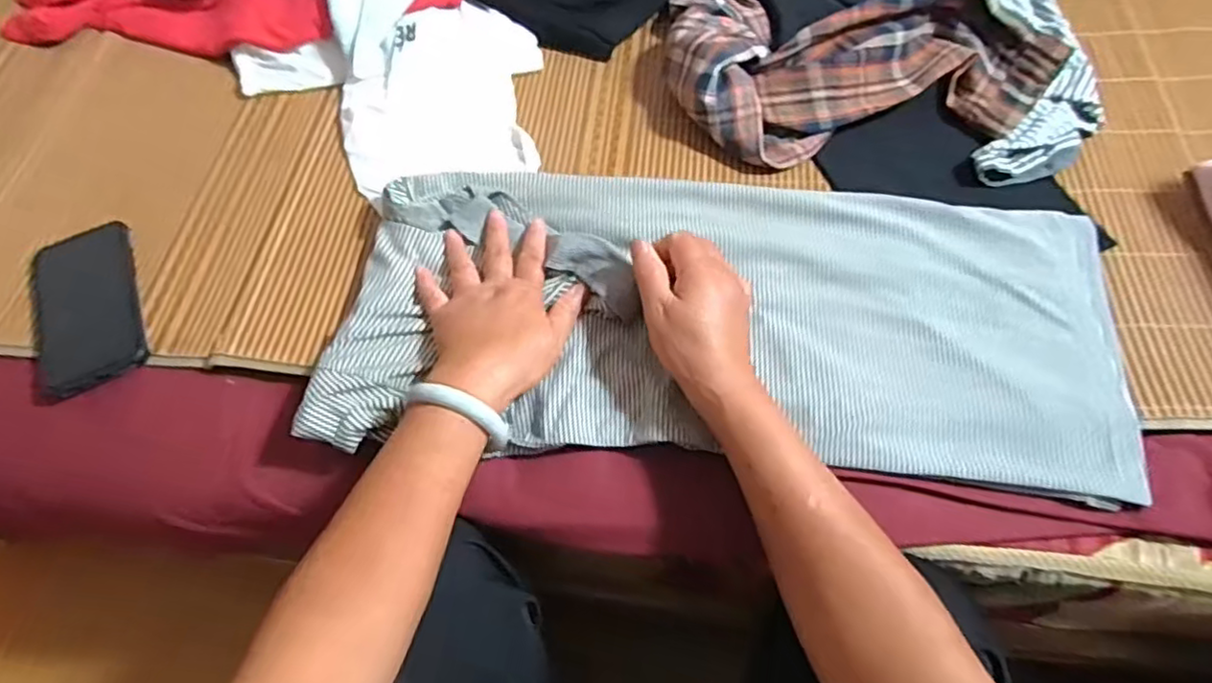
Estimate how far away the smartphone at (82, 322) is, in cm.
54.0
